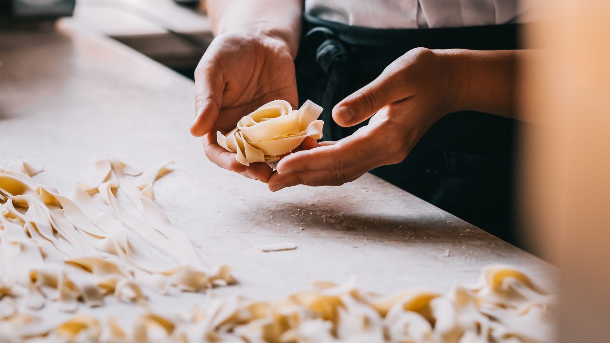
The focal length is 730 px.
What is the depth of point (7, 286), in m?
0.477
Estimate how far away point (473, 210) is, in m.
0.691
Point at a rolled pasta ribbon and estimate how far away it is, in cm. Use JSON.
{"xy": [272, 132], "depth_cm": 59.8}
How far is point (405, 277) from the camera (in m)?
0.504
